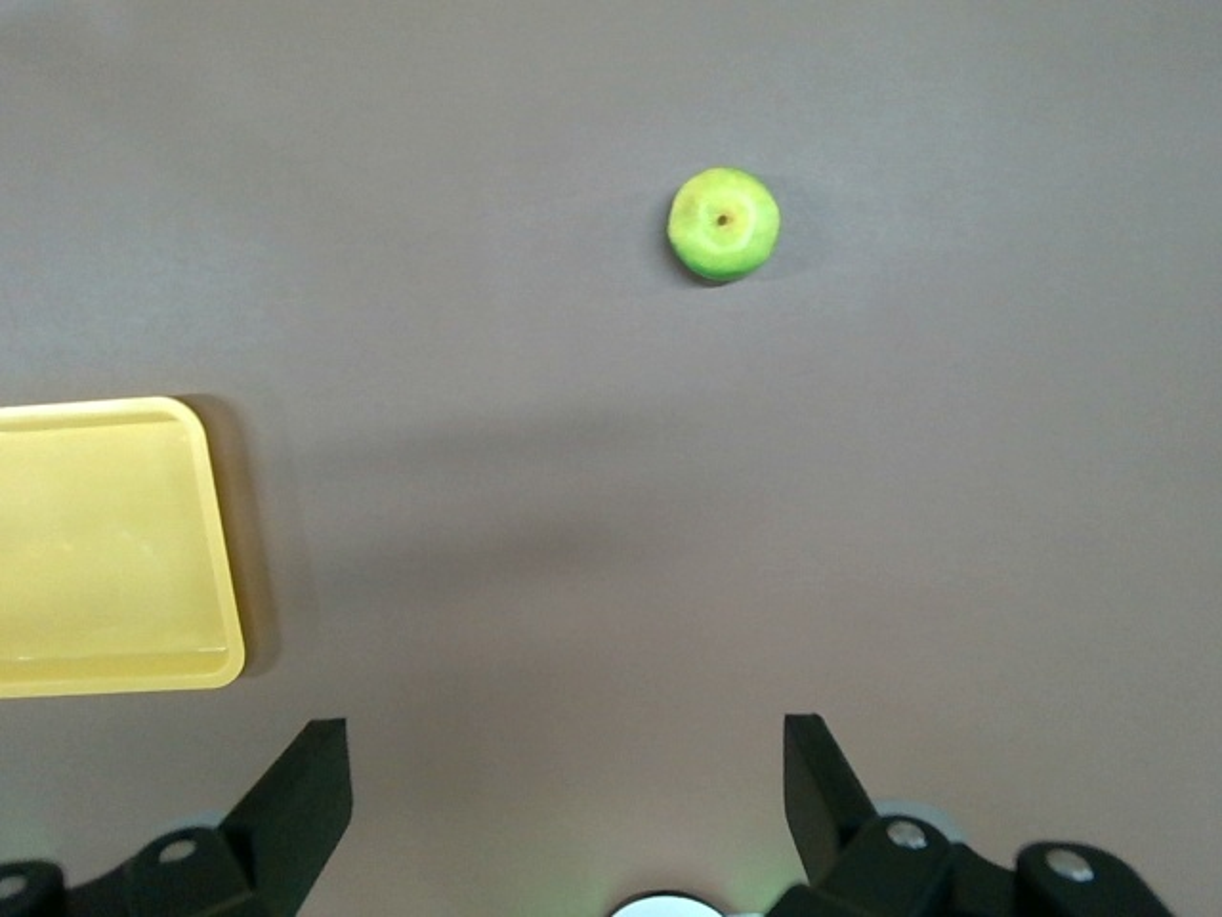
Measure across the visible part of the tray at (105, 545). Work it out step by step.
Real span ≈ 26.4 cm
Edges: (109, 401), (124, 691)
Apparent span = √((124 - 109)² + (691 - 401)²) = 290 px
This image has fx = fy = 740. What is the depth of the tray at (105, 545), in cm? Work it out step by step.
Distance from the camera = focal length · real span / apparent span = 740 · 26.4 / 290 = 67.4 cm
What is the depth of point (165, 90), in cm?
58.3
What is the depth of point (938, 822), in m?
0.680
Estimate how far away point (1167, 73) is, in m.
0.541
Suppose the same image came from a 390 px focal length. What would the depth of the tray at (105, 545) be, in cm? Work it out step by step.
Distance from the camera = focal length · real span / apparent span = 390 · 26.4 / 290 = 35.5 cm
